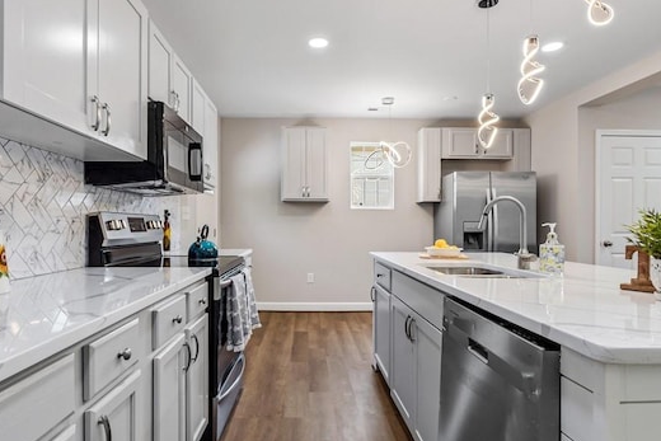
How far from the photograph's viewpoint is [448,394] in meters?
1.39

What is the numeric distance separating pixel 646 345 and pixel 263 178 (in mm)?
4640

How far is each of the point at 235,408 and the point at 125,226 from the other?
1.26 m

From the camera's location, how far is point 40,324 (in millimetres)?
839

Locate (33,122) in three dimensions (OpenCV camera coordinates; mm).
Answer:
(-929, -307, 1205)

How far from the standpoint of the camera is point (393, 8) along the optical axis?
2444 mm

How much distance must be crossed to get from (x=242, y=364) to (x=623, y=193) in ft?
13.2

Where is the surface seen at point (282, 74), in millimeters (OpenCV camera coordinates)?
(-436, -1325, 3556)

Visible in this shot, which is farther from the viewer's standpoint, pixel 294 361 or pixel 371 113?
pixel 371 113

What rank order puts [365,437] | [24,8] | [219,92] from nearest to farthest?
[24,8]
[365,437]
[219,92]

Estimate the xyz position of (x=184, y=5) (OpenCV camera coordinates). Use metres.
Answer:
(-0.89, -1.32, 2.37)

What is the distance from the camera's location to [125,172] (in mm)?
1988

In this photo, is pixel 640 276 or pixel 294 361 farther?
pixel 294 361

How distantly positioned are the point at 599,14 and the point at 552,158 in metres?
3.48

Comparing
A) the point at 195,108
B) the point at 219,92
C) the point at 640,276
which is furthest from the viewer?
the point at 219,92

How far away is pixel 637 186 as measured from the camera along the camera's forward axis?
4139 millimetres

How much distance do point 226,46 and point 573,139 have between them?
3.51 meters

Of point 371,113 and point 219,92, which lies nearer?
point 219,92

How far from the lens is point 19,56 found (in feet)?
3.33

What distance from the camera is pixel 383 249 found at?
525cm

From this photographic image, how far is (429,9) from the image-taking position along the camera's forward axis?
2.46 metres

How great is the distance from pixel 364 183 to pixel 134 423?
433 centimetres

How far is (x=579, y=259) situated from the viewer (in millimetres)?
4099
